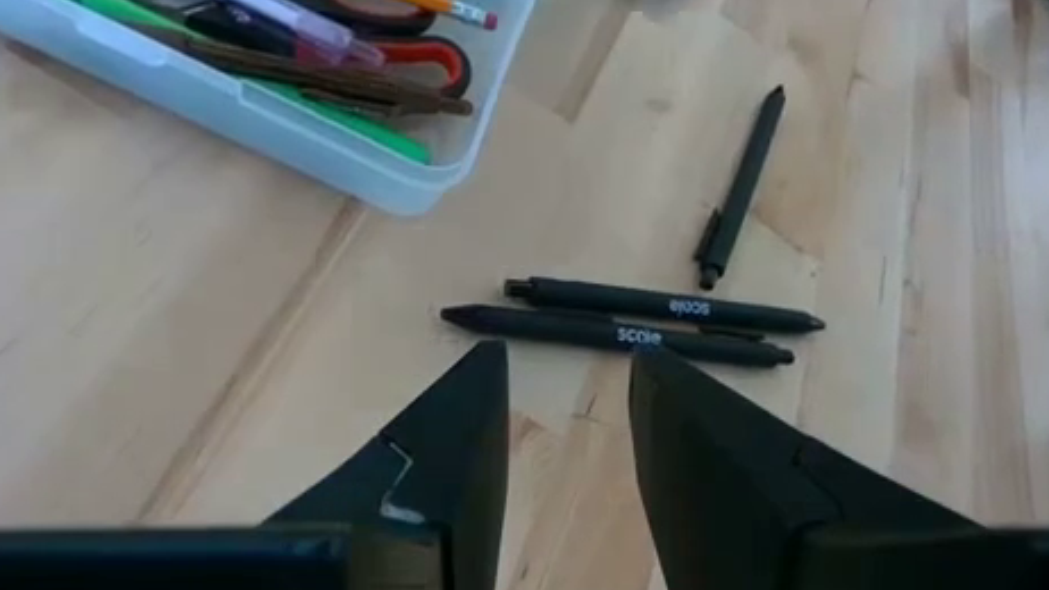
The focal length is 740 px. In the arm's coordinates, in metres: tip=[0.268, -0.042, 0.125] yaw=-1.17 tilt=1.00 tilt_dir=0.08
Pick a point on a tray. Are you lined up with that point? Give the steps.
Tray: pixel (112, 46)
Going straight down, the gripper lands at: (340, 540)
Error right in the image ≈ -0.093 m
Error up in the image ≈ 0.122 m
Image right, in the arm's axes = (cos(yaw), sin(yaw)) = (cos(-1.17), sin(-1.17)) = (0.390, -0.921)
Image up, in the arm's axes = (-sin(yaw), cos(yaw)) = (0.921, 0.390)
Move = error right × image right + error up × image up = -0.093 × (0.390, -0.921) + 0.122 × (0.921, 0.390) = (0.076, 0.133) m
Goal = tip + move = (0.268, -0.042) + (0.076, 0.133) = (0.344, 0.091) m
Length of the move = √(0.076² + 0.133²) = 0.153 m
Lined up (within 0.02 m)? 0.153 ≥ 0.02, so no
